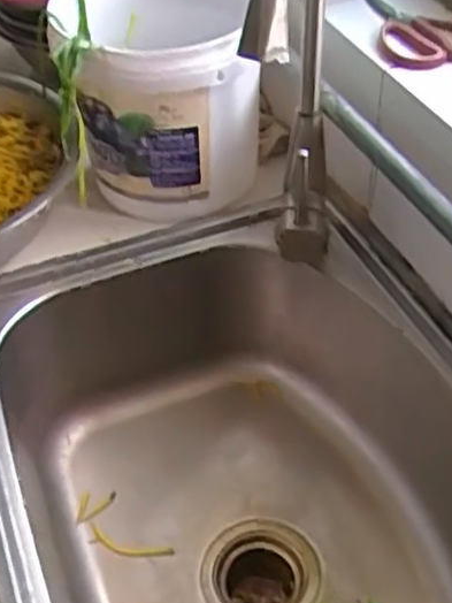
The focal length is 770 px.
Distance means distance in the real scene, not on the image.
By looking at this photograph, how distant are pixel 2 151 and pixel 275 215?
282 millimetres

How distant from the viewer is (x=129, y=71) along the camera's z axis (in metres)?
0.672

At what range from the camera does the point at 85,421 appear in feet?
2.717

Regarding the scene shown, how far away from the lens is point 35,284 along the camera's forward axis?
2.407 feet

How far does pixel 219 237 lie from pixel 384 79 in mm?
226

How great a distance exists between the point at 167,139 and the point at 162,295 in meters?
0.173

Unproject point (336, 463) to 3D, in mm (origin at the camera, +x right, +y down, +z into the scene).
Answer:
(116, 170, 801)

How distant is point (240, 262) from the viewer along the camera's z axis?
78.2 cm

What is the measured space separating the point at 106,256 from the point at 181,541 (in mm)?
297

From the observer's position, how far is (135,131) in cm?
71.7

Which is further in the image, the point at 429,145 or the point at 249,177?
the point at 249,177

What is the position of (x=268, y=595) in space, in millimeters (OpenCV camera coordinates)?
(43, 292, 759)

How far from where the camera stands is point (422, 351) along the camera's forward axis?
68.8 centimetres

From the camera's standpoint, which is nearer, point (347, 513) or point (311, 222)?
point (311, 222)

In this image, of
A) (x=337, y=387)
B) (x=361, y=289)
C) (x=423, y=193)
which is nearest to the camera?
(x=423, y=193)

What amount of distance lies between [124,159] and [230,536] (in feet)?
1.244

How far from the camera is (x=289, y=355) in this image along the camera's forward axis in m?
0.830

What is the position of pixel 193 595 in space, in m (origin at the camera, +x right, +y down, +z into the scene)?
(-0.029, 0.273, 0.714)

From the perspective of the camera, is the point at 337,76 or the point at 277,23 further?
the point at 337,76

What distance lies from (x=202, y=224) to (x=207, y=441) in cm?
23.2

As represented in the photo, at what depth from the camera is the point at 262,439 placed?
0.834m

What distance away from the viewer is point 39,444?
792 millimetres

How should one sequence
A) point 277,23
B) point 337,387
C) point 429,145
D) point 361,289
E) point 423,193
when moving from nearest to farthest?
point 277,23
point 423,193
point 429,145
point 361,289
point 337,387
